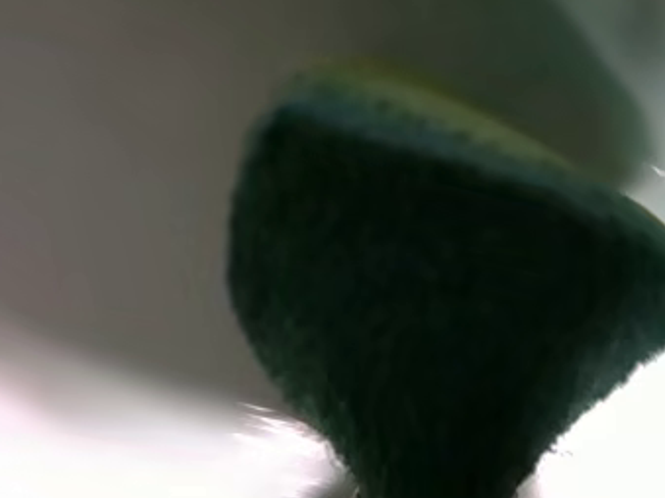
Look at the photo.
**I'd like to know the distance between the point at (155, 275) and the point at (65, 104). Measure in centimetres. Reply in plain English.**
The point at (155, 275) and the point at (65, 104) are 2.3 cm apart.

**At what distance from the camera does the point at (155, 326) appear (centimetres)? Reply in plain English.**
Measured from the camera, the point at (155, 326) is 9.2 cm away.

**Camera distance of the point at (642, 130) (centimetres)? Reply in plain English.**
The distance between the lens and the point at (642, 130) is 8.5 cm.

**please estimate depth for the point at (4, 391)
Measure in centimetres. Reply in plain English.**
The point at (4, 391) is at a depth of 9.5 cm.

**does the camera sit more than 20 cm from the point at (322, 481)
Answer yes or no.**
No.

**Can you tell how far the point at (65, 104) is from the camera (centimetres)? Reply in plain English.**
The point at (65, 104) appears at a camera distance of 8.0 cm.

